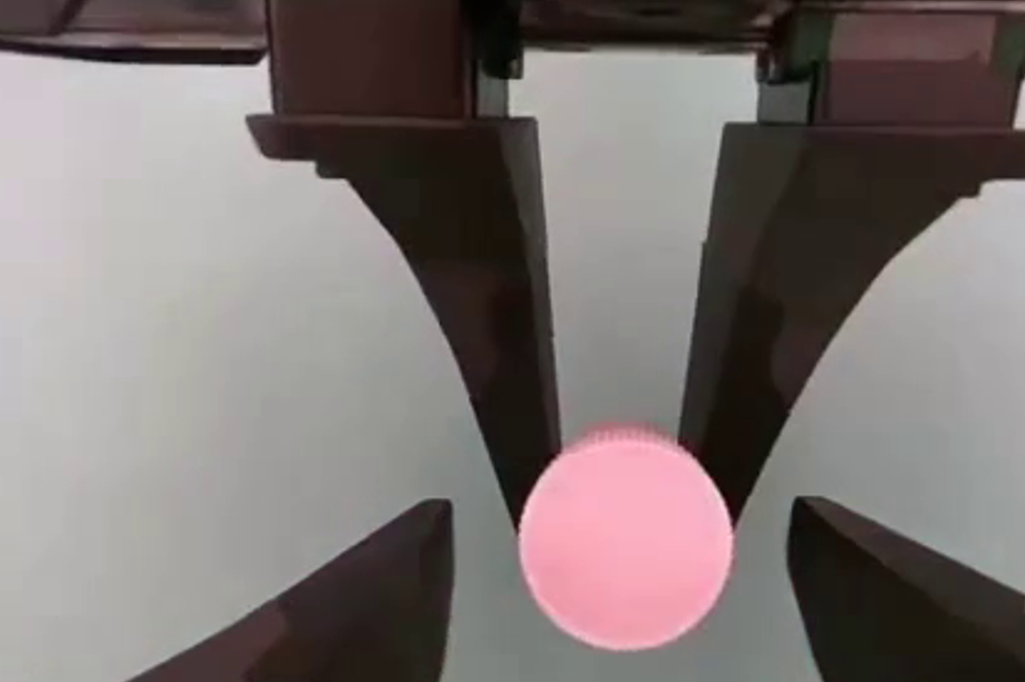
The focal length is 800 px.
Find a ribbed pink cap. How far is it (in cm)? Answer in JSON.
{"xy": [624, 534], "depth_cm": 10.2}
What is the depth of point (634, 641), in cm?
10.3
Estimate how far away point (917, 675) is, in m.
0.075
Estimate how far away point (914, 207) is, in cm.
9.2
